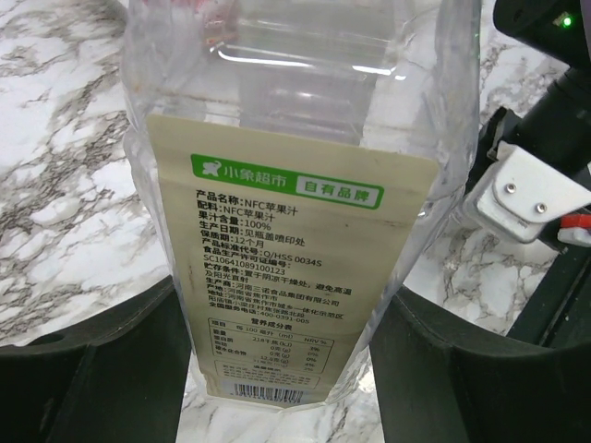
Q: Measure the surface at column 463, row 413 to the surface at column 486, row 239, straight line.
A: 0.356 metres
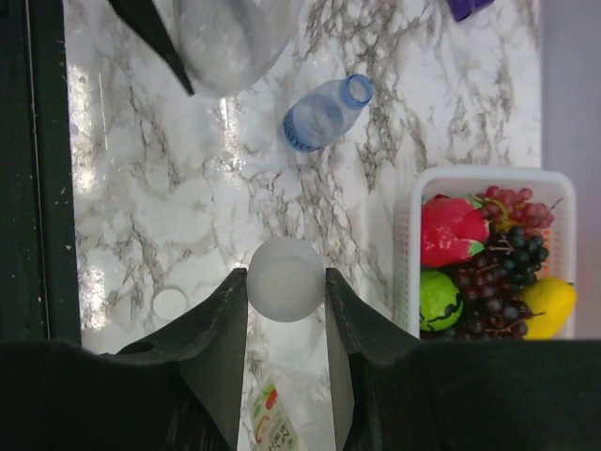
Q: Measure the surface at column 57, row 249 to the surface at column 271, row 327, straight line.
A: 0.275 metres
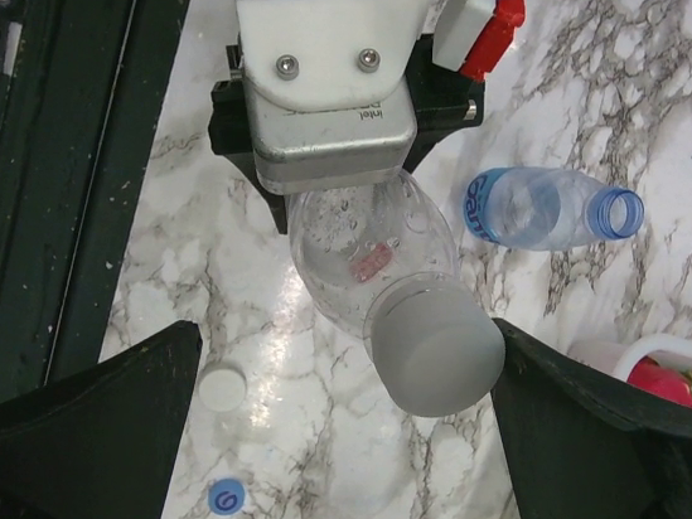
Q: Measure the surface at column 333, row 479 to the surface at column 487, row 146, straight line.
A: 0.334 metres
